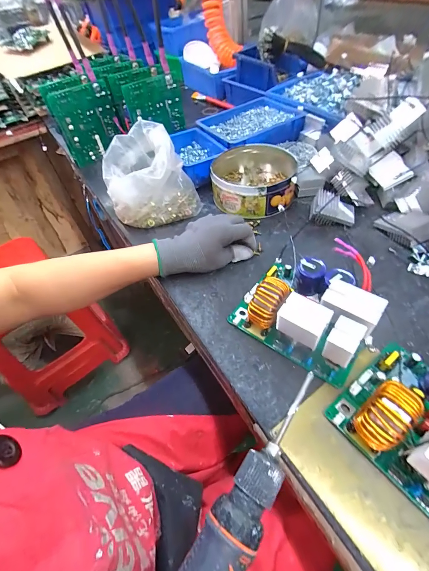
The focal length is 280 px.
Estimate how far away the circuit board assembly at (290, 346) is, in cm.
33.4
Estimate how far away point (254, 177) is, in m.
0.492
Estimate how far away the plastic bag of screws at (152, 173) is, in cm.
50.1
